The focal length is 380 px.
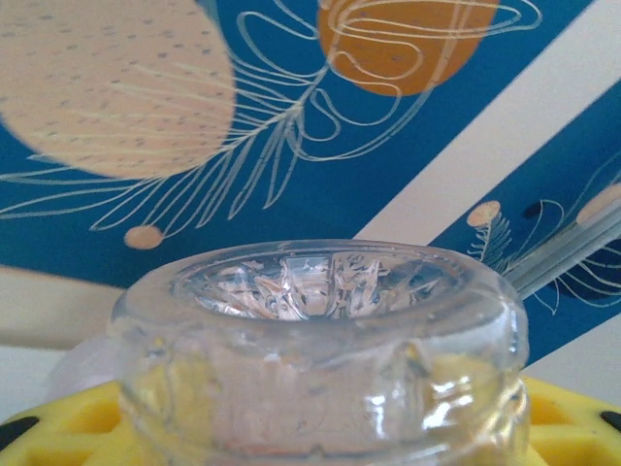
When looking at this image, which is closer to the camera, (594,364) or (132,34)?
(132,34)

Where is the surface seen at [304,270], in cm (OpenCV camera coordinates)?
(-0.2, 1.3, 13.1)

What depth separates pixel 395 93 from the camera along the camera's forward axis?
35.8 centimetres

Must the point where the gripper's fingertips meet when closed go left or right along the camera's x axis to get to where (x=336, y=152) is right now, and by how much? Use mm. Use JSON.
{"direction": "right", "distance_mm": 24}

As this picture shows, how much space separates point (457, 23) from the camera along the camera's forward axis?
326 millimetres

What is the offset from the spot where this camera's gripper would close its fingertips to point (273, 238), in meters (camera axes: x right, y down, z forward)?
(-0.046, -0.028, 0.359)

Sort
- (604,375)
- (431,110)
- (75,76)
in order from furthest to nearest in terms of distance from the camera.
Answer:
(604,375) > (431,110) > (75,76)

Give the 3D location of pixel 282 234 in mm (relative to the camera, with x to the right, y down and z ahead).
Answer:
(-33, 2, 451)

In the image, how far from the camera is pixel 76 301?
43.3 centimetres

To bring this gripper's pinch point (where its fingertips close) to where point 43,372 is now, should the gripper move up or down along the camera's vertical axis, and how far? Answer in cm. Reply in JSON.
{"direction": "down", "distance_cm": 13.0}

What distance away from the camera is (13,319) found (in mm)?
424

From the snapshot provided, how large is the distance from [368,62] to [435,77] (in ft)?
0.241

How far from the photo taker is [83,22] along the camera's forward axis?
25.1 centimetres

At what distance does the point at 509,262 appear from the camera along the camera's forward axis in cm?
67.1

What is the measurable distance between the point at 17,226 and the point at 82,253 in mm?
61

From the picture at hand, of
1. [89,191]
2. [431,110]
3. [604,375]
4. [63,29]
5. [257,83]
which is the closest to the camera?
[63,29]

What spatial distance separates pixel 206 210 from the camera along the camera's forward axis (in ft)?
1.290

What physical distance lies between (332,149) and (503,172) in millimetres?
249

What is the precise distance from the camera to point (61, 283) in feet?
1.339

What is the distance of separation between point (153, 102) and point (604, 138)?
0.550 m

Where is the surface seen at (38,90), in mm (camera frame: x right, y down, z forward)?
(-196, -102, 271)

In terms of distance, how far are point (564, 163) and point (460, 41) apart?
0.925ft

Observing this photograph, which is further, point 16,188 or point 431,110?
point 431,110

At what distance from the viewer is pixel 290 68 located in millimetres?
312

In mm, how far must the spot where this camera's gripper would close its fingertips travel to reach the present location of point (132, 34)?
272

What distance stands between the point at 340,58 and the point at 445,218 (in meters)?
0.289

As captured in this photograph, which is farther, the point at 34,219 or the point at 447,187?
the point at 447,187
